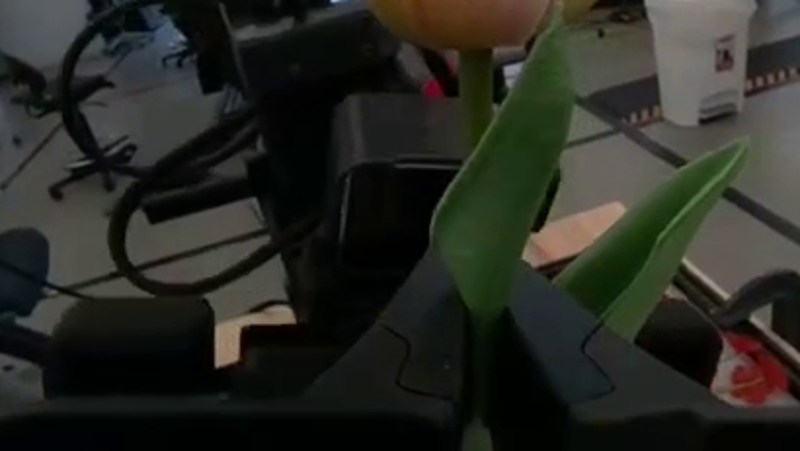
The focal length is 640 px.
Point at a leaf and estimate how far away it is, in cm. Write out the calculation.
Location: (494, 196)
Edge pixels: (473, 153), (548, 180)
Span in pixels = √((548 - 473)² + (180 - 153)²) = 80 px
Real span ≈ 1.0 cm
Distance = focal length × real span / span in pixels = 640 × 1.0 / 80 = 8.0 cm
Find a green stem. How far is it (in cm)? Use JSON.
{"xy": [480, 63], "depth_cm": 9.6}
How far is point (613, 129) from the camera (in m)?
3.01
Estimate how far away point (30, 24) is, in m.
5.25
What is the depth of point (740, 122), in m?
2.81
